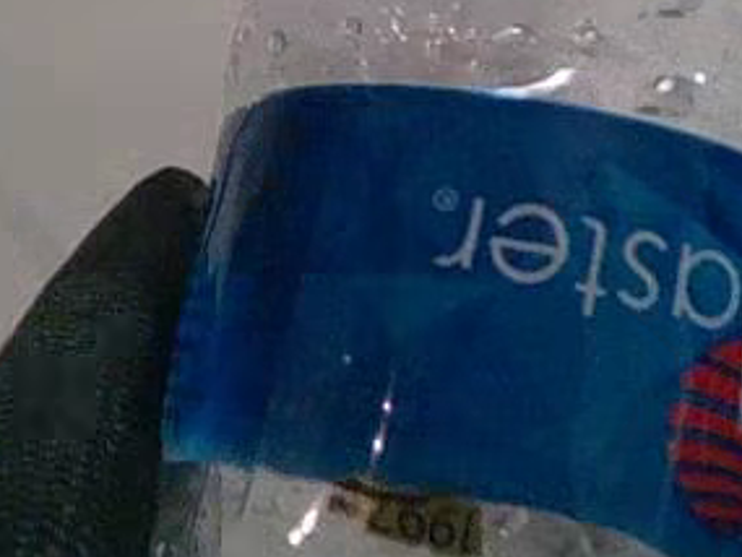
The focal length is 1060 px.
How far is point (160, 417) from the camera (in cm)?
7.4
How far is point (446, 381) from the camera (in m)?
0.065
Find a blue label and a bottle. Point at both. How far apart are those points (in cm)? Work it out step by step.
Blue label: at (545, 305), depth ≈ 6.6 cm
Bottle: at (493, 363), depth ≈ 6.5 cm
Offset in the image plane ≈ 0.5 cm
Depth offset = 6.6 − 6.5 = 0.1 cm
Distance = √(offset in the image plane² + depth offset²) = √(0.5² + 0.1²) = 0.5 cm
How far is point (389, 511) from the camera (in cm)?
6.7
